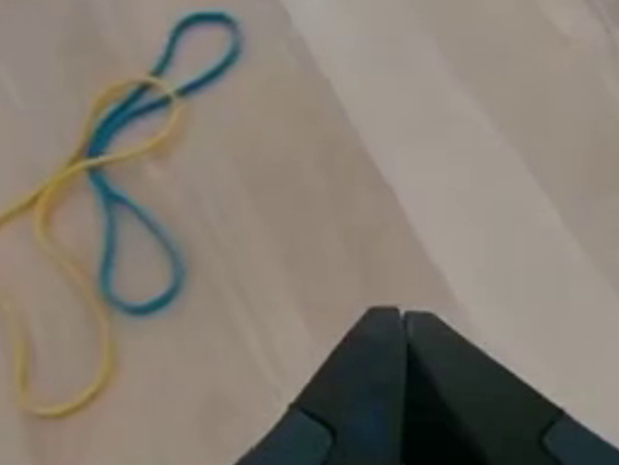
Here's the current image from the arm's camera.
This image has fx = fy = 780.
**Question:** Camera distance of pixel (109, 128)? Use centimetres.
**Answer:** Roughly 30.2 centimetres

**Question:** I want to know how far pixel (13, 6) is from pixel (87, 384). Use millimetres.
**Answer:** Roughly 187 millimetres

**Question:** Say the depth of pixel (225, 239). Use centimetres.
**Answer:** Roughly 27.2 centimetres

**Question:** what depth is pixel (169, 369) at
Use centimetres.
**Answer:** Roughly 24.9 centimetres

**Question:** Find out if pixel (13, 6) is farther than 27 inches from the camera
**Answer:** No

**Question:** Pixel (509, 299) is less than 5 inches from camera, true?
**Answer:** No

